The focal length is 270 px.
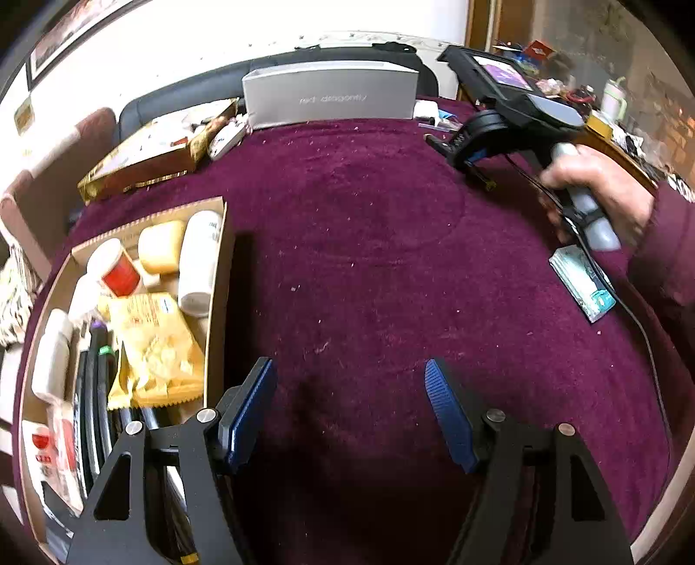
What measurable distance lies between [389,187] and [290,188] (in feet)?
0.336

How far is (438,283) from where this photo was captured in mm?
186

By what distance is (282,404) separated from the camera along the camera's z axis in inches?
5.30

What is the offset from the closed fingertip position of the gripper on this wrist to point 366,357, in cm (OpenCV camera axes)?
(1.0, 0.2, 2.2)

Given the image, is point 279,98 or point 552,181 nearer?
point 552,181

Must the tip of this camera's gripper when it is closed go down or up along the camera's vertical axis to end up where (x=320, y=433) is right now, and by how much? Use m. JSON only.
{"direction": "down", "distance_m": 0.038}

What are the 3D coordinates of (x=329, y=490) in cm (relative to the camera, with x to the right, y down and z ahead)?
(-1.0, 9.9, 10.8)

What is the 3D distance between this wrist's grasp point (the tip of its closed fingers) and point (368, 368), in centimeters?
2.3

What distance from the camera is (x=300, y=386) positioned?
0.464 ft

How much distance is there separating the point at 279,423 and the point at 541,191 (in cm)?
27.1

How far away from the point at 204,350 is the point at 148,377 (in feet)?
0.160

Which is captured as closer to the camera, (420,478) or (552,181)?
(420,478)

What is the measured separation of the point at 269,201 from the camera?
24.2 cm

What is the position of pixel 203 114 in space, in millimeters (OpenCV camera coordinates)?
(-313, -385, 412)

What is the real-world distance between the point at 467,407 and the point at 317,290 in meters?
0.126

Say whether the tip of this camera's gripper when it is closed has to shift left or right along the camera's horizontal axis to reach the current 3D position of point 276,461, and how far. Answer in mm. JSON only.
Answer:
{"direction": "left", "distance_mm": 38}

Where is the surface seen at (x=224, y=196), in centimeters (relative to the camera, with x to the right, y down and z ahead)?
(-13.4, -10.5, 25.0)

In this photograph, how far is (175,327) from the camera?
13.0 cm

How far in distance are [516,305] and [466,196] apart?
141 mm

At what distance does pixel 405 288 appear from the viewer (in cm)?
18.3

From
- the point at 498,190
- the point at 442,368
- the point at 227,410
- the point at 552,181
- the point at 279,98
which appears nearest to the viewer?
the point at 227,410

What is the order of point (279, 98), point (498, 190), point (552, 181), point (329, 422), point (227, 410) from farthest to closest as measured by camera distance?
point (279, 98) > point (498, 190) > point (552, 181) > point (329, 422) > point (227, 410)

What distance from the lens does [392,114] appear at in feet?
1.259

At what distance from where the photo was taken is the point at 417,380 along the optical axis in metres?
0.145

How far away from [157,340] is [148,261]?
3.22 inches

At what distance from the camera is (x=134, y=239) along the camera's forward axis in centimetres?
18.0

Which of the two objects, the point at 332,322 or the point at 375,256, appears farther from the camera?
the point at 375,256
